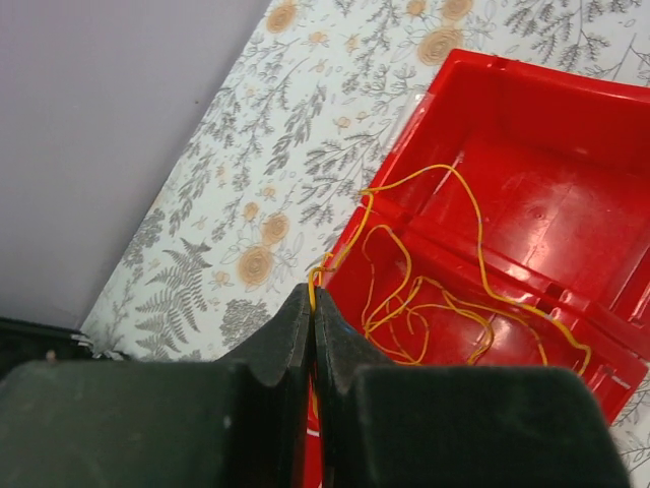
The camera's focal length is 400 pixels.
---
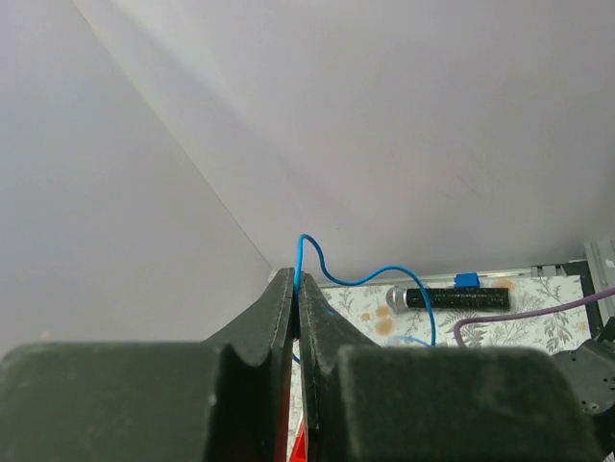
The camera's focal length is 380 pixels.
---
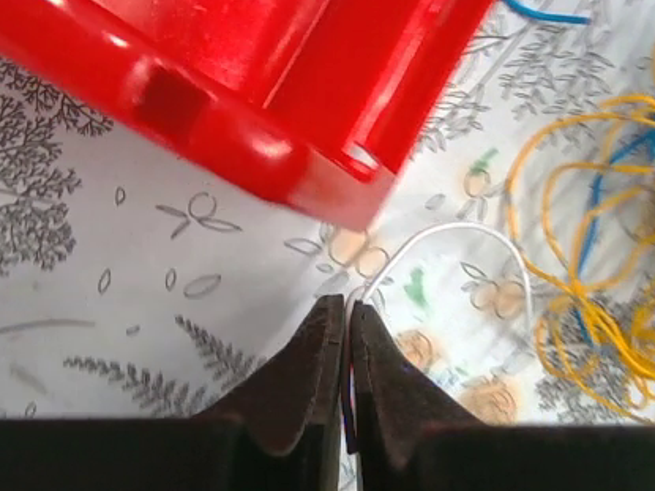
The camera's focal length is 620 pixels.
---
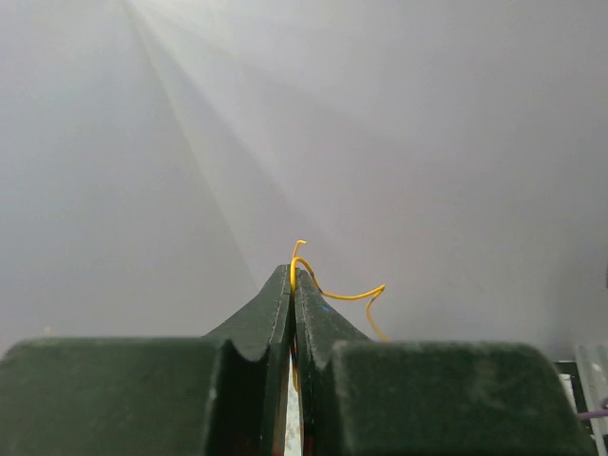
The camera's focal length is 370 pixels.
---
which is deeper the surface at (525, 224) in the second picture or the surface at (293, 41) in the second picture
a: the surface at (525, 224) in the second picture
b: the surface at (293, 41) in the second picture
a: the surface at (525, 224) in the second picture
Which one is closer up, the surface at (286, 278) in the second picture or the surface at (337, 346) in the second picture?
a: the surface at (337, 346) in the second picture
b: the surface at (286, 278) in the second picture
a: the surface at (337, 346) in the second picture
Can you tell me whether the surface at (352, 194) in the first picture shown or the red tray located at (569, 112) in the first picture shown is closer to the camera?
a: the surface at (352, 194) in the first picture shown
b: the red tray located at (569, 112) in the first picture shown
b: the red tray located at (569, 112) in the first picture shown
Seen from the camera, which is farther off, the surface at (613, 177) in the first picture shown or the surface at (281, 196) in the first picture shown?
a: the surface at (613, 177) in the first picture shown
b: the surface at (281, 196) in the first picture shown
b: the surface at (281, 196) in the first picture shown
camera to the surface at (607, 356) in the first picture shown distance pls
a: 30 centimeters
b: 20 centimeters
b: 20 centimeters
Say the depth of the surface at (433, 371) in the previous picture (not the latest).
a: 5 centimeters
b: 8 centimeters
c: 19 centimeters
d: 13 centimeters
c: 19 centimeters
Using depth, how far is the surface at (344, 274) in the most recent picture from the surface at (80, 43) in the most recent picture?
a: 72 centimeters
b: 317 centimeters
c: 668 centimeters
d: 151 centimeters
a: 72 centimeters
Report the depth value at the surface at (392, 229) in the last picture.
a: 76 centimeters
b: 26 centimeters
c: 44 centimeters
a: 76 centimeters
